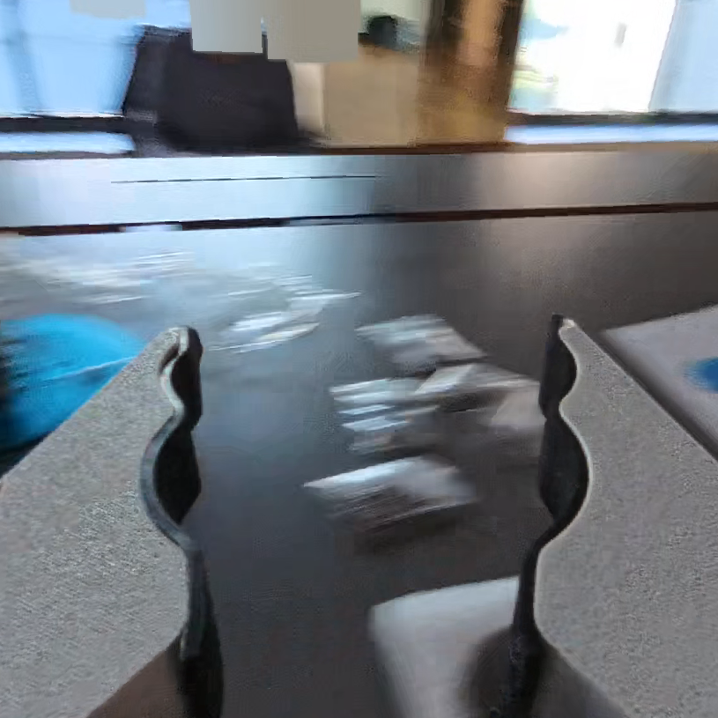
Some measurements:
Q1. distance from camera to the dark table @ [445, 239]? No need to be exact. Answer in a sentence.
A1. Measured from the camera, the dark table @ [445, 239] is 60 centimetres away.

Q2. What depth does the camera see the surface at [388, 366] at? No need to be exact. Answer in a sentence.
A2. Measured from the camera, the surface at [388, 366] is 44 centimetres away.

Q3. How far is the surface at [302, 255] from where the picture was taken? No need to be exact. Answer in a sentence.
A3. As far as I can tell, the surface at [302, 255] is 56 centimetres from the camera.

